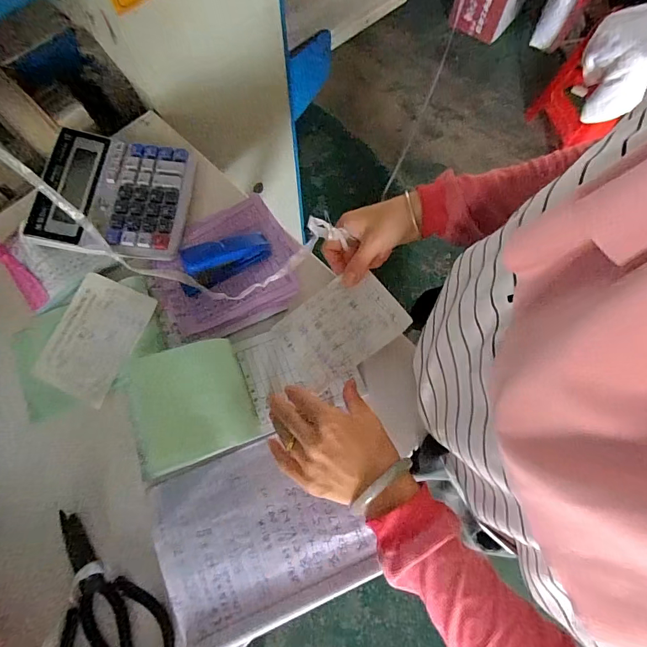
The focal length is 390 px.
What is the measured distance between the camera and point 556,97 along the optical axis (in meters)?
1.633

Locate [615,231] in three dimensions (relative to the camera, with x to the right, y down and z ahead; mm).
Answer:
(113, -36, 152)

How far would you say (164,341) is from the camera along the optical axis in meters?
0.435

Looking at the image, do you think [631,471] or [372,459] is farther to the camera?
[372,459]

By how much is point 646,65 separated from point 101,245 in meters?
1.628

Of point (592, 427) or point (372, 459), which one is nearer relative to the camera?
point (592, 427)

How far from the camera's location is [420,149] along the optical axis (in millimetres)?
1642

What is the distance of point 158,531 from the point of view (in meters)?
0.379

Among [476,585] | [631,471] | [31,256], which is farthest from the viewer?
[31,256]

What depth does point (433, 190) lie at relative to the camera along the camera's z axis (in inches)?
15.62

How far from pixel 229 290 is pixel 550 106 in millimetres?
1808

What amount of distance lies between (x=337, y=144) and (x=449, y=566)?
157.8 centimetres

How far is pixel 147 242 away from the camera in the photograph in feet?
1.485

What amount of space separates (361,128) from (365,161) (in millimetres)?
136

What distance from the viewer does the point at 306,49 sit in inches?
35.03

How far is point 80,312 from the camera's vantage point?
443 millimetres

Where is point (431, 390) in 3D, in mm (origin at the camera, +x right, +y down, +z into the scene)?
(89, 55, 324)

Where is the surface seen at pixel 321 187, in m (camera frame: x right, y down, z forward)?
(-0.008, -0.536, 1.557)

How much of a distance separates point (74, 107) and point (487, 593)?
710 mm

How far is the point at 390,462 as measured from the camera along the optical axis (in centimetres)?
33.0

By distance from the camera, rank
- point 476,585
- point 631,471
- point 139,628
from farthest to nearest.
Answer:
point 139,628
point 476,585
point 631,471

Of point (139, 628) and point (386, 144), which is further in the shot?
point (386, 144)

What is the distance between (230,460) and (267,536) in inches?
3.17
